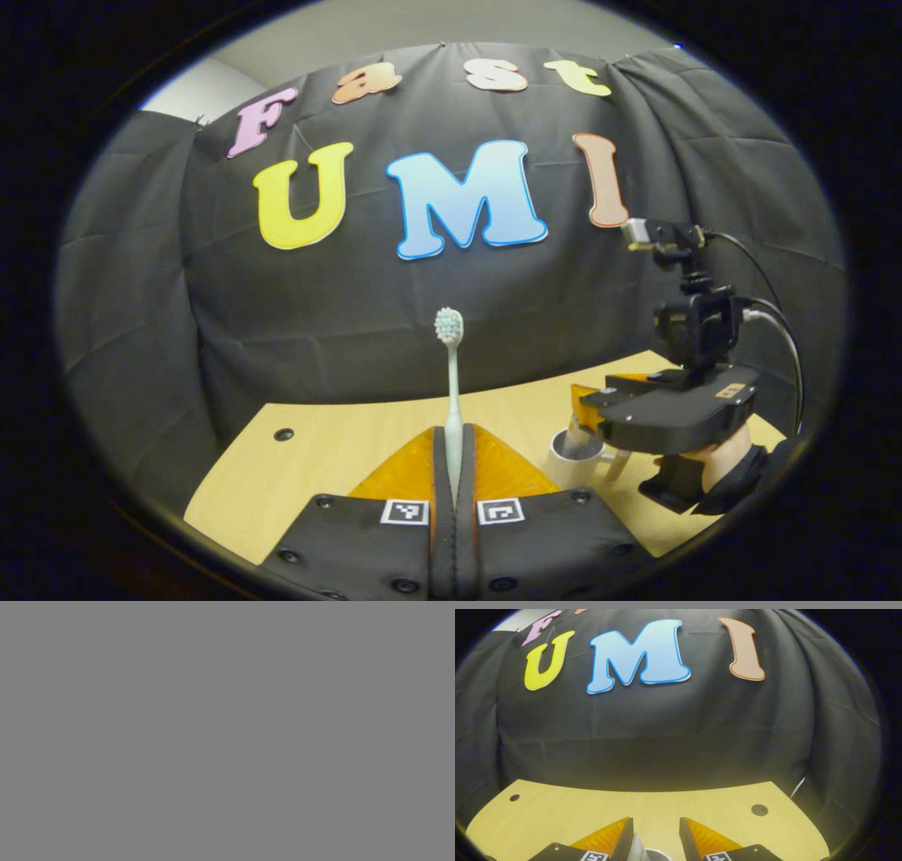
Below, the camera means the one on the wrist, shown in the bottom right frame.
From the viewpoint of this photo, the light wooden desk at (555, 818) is 0.235 m away.
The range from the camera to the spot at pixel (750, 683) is 0.442 m.
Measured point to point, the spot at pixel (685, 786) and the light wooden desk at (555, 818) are 0.428 m apart.
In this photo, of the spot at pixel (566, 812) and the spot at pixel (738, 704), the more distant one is the spot at pixel (738, 704).
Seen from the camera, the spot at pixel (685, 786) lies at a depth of 0.483 m.
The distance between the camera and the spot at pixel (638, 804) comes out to 0.367 m.
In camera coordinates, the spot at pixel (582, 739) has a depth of 0.443 m.
